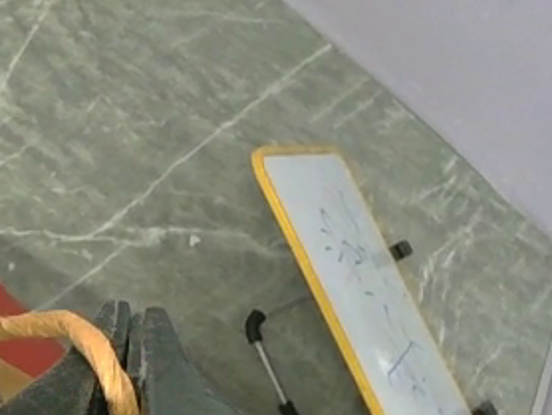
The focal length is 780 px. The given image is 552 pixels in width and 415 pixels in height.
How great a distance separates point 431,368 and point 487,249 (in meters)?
0.194

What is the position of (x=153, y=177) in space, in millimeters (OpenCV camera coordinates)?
(-92, -22, 579)

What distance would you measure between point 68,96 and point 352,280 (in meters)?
0.243

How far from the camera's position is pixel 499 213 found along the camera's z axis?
78.0 cm

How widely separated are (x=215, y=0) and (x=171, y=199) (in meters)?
0.193

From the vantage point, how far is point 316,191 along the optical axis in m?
0.533

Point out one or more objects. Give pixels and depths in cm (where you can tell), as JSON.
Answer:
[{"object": "thin tan loop handle", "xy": [80, 342]}, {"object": "flat white-and-tan board", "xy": [358, 275], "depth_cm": 53.3}]

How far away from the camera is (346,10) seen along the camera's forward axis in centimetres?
70.9

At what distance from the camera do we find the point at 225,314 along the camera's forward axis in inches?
22.66

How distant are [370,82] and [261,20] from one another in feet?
0.397

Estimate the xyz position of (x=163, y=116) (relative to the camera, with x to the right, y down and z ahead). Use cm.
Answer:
(-8.8, -7.1, 60.2)

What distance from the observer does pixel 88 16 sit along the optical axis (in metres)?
0.593

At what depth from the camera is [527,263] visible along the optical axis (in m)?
0.779

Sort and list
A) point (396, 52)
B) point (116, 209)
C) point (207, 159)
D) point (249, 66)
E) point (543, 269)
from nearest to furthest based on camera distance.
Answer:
point (116, 209), point (207, 159), point (249, 66), point (396, 52), point (543, 269)

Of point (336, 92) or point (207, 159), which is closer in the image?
point (207, 159)

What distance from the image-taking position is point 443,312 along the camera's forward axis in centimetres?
69.8

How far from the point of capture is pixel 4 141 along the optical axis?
0.523 meters

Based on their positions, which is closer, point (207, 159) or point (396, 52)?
point (207, 159)
